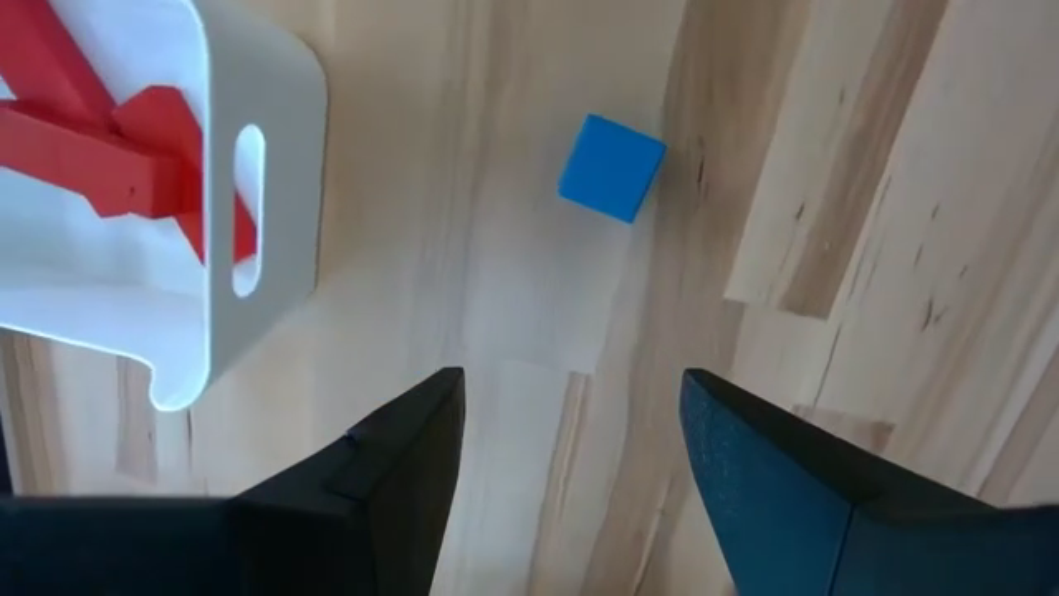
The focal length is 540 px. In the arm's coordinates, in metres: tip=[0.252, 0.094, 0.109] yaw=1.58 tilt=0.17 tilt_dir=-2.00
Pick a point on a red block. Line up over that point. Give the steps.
Red block: pixel (71, 156)
Spot straight below the gripper: (603, 267)
Error right in the picture ≈ -0.209 m
Error up in the picture ≈ 0.049 m
Picture right, in the arm's axes = (cos(yaw), sin(yaw)) = (cos(1.58), sin(1.58)) = (-0.009, 1.000)
Picture up, in the arm's axes = (-sin(yaw), cos(yaw)) = (-1.000, -0.009)
Move = error right × picture right + error up × picture up = -0.209 × (-0.009, 1.000) + 0.049 × (-1.000, -0.009) = (-0.047, -0.209) m
New position = tip + move = (0.252, 0.094) + (-0.047, -0.209) = (0.205, -0.115) m
Length of the move = √((-0.047)² + (-0.209)²) = 0.214 m
Lined up before moving (within 0.02 m)? 0.214 ≥ 0.02, so no
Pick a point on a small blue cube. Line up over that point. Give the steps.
Small blue cube: pixel (616, 159)
Spot straight below the gripper: (603, 267)
Error right in the picture ≈ 0.004 m
Error up in the picture ≈ 0.045 m
Picture right, in the arm's axes = (cos(yaw), sin(yaw)) = (cos(1.58), sin(1.58)) = (-0.009, 1.000)
Picture up, in the arm's axes = (-sin(yaw), cos(yaw)) = (-1.000, -0.009)
Move = error right × picture right + error up × picture up = 0.004 × (-0.009, 1.000) + 0.045 × (-1.000, -0.009) = (-0.045, 0.004) m
New position = tip + move = (0.252, 0.094) + (-0.045, 0.004) = (0.207, 0.098) m
Length of the move = √((-0.045)² + 0.004²) = 0.045 m
Lined up before moving (within 0.02 m)? 0.045 ≥ 0.02, so no
